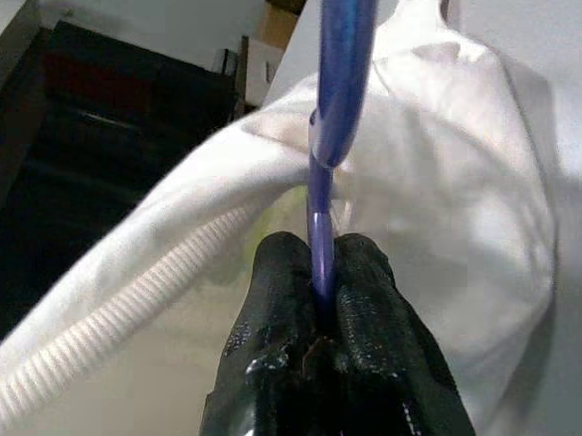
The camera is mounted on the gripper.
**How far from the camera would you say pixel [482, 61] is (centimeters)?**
It's about 20 cm away.

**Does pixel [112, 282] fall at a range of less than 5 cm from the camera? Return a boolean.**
false

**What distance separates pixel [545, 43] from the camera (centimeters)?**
Close to 18 cm.

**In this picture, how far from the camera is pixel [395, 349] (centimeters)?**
About 6 cm from the camera.

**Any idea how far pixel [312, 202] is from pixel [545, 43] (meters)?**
~0.17 m

